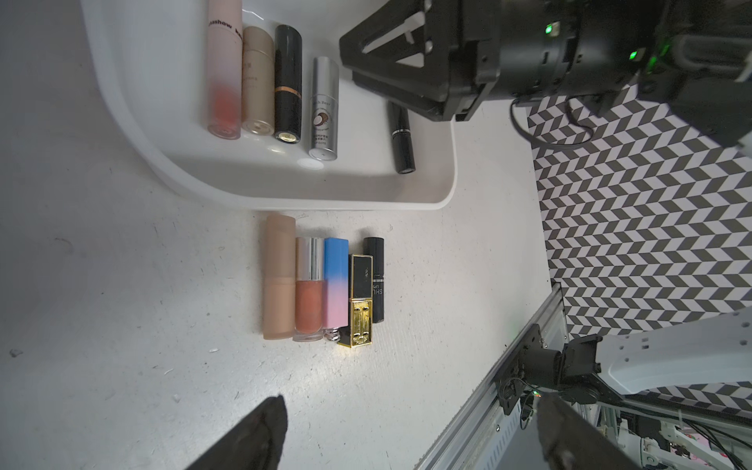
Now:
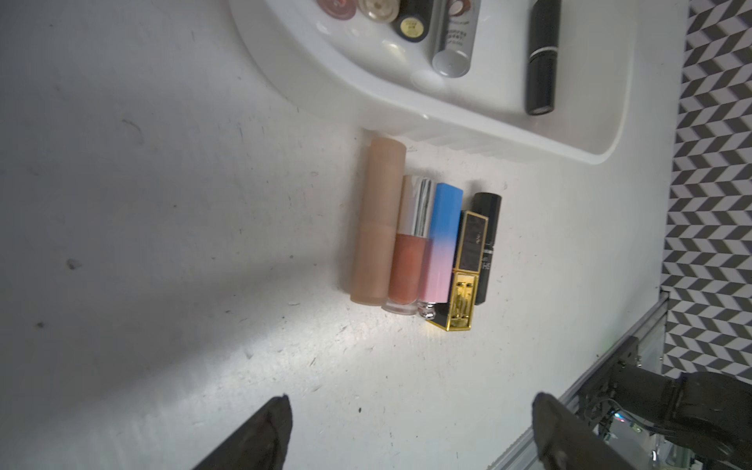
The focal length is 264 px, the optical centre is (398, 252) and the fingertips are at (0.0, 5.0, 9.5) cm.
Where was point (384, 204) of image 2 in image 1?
[282, 262]
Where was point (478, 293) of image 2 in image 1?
[375, 313]
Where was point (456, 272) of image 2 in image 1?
[352, 301]
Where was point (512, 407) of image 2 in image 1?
[433, 403]
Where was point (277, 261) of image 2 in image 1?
[196, 319]
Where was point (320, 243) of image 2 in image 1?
[232, 299]
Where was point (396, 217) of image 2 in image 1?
[294, 269]
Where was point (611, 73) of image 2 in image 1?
[443, 145]
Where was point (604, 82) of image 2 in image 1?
[440, 151]
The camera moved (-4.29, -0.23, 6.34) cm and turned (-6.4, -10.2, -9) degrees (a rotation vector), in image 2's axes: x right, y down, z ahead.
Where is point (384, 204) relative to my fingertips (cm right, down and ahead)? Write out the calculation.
In image 1: (282, 262)
Lens distortion: small
Without the rotation = (282, 262) rotated by (6.4, 10.2, 9) degrees = (336, 219)
Parallax in x = 336 - 384 = -48 px
Pixels from centre = 336 - 398 = -62 px
Depth = (focal length × move right - pixels from centre × move ahead) / parallax = (264 × (-4.29) - (-62) × 6.34) / (-48) = (-1132.56 - (-393.08)) / (-48) = -739.48 / (-48) = 15.4 cm
Right of the camera ≈ -0.8 cm
Down from the camera ≈ -2.6 cm
Offset = (right, down, depth) - fingertips = (-0.8, -2.6, 15.4) - (0.0, 5.0, 9.5) = (-0.8, -7.6, 5.9) cm
Between the fingers? no
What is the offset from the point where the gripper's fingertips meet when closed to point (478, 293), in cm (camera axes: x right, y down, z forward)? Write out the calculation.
In image 1: (375, 313)
Lens distortion: small
Without the rotation = (375, 313) rotated by (6.4, 10.2, 9) degrees = (415, 282)
Parallax in x = 415 - 478 = -63 px
Pixels from centre = 415 - 398 = 17 px
Depth = (focal length × move right - pixels from centre × move ahead) / parallax = (264 × (-4.29) - 17 × 6.34) / (-63) = (-1132.56 - 107.78) / (-63) = -1240.34 / (-63) = 19.7 cm
Right of the camera ≈ 6.0 cm
Down from the camera ≈ 2.9 cm
Offset = (right, down, depth) - fingertips = (6.0, 2.9, 19.7) - (0.0, 5.0, 9.5) = (6.0, -2.1, 10.2) cm
Between the fingers? no
